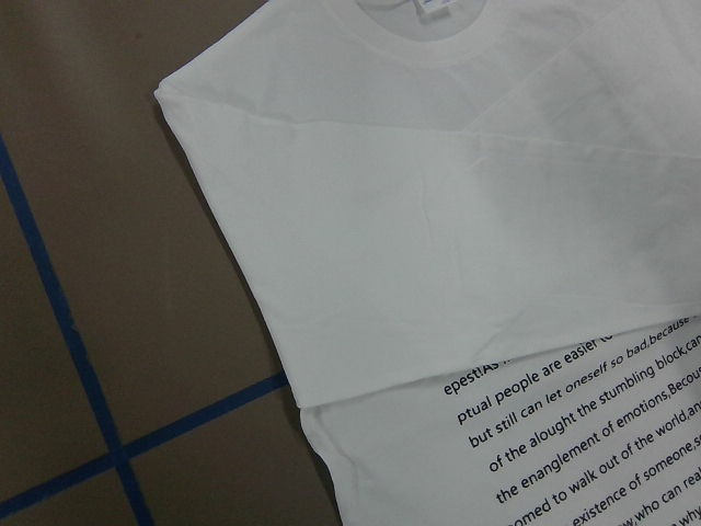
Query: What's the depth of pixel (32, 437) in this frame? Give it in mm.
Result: About 333mm.
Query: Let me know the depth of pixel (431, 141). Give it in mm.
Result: About 419mm.
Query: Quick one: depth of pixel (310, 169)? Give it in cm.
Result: About 39.8cm.
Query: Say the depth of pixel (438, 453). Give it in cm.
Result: About 37.1cm.
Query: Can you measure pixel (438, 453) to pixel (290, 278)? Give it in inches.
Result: About 6.6in.
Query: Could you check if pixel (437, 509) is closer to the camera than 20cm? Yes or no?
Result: No.
